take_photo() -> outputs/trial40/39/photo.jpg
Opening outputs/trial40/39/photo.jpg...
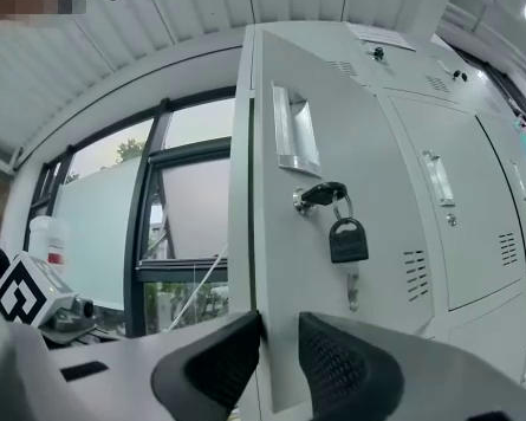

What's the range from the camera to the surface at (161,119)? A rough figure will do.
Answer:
around 1.40 m
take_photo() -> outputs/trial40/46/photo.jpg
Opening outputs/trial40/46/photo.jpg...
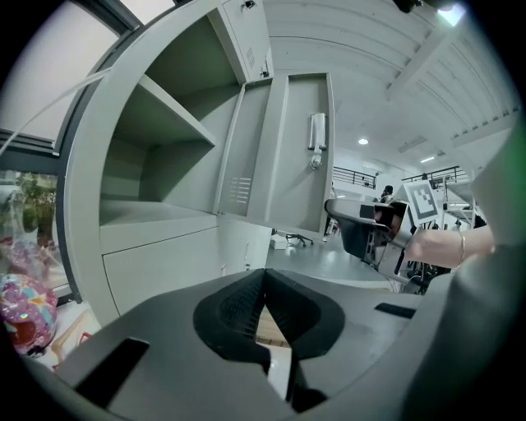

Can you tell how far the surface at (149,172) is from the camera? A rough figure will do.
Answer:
around 0.39 m
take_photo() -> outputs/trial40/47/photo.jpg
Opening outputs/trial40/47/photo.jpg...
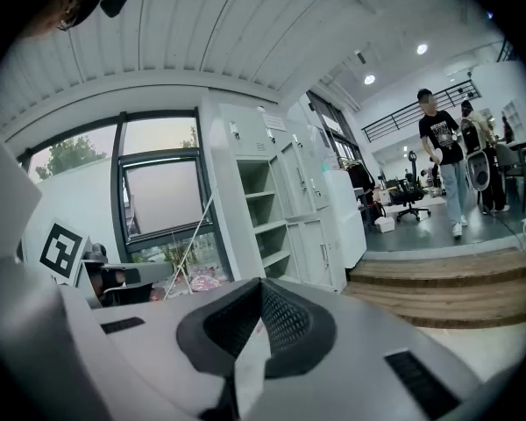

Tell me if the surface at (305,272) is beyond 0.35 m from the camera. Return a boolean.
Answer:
true
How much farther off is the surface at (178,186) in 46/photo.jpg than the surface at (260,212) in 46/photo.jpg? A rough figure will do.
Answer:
around 0.06 m
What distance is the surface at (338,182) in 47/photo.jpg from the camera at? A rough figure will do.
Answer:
around 1.36 m
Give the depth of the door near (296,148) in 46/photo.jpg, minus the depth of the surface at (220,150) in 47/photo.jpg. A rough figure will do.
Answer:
-0.67 m
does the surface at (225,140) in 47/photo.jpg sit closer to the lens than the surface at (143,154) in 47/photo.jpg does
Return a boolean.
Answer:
true
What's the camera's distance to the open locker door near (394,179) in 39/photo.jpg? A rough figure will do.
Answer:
around 0.20 m
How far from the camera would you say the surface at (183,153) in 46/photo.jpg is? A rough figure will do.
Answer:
around 0.35 m
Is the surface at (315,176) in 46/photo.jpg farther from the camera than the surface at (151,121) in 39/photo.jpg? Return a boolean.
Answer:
false
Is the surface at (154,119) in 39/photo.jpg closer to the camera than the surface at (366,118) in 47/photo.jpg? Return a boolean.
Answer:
true
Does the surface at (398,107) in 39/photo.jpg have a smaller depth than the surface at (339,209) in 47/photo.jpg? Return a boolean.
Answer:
true
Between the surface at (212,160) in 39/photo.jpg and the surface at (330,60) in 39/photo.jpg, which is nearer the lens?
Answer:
the surface at (330,60) in 39/photo.jpg
